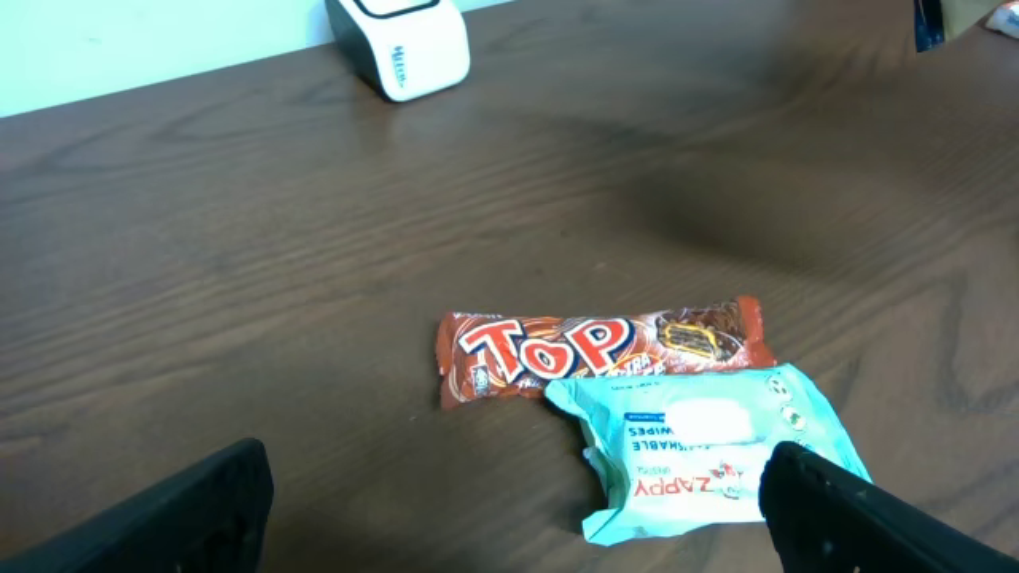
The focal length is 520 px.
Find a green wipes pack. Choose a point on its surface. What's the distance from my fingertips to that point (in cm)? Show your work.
Where the fingertips would meet: pixel (507, 470), depth ~ 9.5 cm
Green wipes pack: pixel (685, 432), depth ~ 21.0 cm
Forward = object depth - fingertip depth = 21.0 - 9.5 = 11.5 cm
Right of the fingertips ~ 7.1 cm
Down from the fingertips ~ 2.5 cm
Total distance = sqrt(forward**2 + right**2 + down**2) = sqrt(11.5**2 + 7.1**2 + 2.5**2) = 13.7 cm
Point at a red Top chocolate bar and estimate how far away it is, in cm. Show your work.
Location: (500, 352)
Opposite edges: (438, 361), (761, 324)
Span in pixels = sqrt((761 - 438)**2 + (361 - 324)**2) = 325 px
Physical span ~ 17.0 cm
Distance = focal length * physical span / span in pixels = 520 * 17.0 / 325 = 27.2 cm
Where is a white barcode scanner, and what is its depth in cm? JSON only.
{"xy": [402, 37], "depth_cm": 41.2}
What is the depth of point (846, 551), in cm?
7.2
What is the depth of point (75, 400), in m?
0.250
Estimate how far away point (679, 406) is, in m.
0.216
